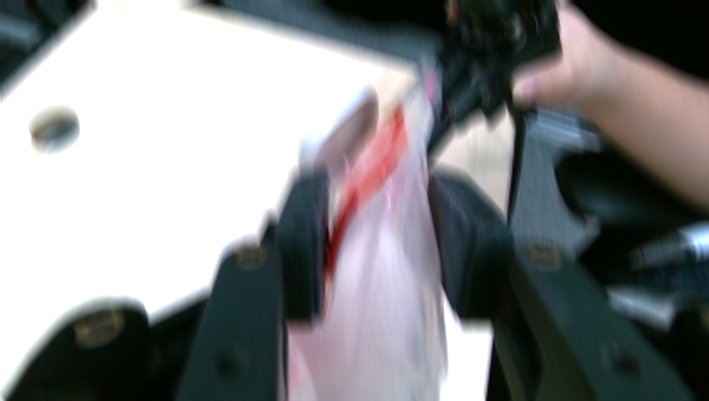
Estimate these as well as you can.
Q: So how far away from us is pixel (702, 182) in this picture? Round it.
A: 0.33 meters
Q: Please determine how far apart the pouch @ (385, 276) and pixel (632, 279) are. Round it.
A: 0.48 meters
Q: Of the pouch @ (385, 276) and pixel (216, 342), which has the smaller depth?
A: pixel (216, 342)
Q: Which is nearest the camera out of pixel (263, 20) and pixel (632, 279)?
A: pixel (632, 279)
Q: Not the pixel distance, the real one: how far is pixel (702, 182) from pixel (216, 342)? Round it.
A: 0.44 meters
